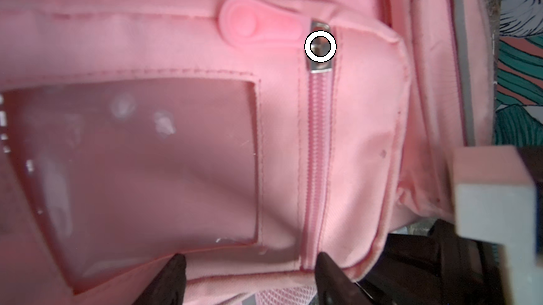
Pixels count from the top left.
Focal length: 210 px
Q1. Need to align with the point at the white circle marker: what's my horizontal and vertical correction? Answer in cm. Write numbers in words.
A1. three centimetres to the right, then eight centimetres up

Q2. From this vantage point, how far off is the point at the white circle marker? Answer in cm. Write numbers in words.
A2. eight centimetres

